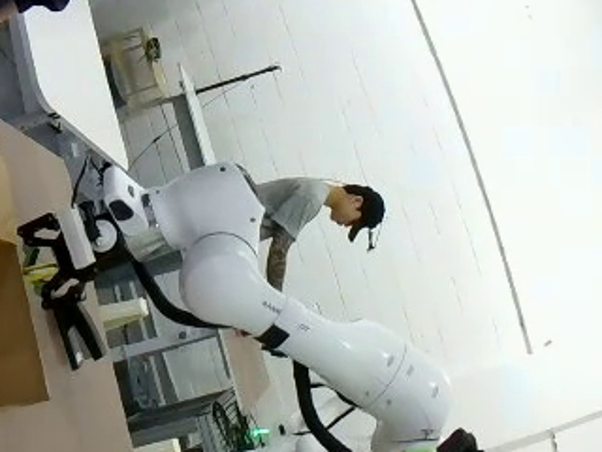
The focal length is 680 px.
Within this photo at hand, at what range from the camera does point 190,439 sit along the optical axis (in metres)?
2.622

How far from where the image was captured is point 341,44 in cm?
448.5

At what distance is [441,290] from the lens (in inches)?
164.76

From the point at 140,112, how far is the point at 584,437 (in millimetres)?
3457

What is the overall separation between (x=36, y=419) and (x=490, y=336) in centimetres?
365.8

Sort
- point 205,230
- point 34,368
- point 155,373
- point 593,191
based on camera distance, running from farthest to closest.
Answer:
1. point 593,191
2. point 155,373
3. point 205,230
4. point 34,368

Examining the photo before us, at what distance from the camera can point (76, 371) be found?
3.284 feet

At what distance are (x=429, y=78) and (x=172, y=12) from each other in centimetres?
185.4

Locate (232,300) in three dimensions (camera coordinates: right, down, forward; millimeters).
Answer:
(-81, 88, 801)

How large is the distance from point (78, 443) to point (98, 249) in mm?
320

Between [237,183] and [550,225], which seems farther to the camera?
[550,225]

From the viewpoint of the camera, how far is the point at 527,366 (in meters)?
4.053

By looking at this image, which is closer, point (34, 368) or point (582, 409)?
point (34, 368)

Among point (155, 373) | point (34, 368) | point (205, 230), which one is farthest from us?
point (155, 373)

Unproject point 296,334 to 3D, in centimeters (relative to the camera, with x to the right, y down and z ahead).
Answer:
(-0.5, 13.4, 84.4)

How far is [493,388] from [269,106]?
230.4 centimetres

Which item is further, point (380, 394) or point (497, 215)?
point (497, 215)

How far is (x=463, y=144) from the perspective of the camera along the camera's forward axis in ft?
14.100

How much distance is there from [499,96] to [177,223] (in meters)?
3.872

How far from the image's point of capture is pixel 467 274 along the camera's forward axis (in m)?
4.181

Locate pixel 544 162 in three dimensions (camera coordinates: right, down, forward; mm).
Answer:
(1575, -421, 4217)

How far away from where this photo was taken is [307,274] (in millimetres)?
4289

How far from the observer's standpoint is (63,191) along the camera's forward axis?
1.167 m
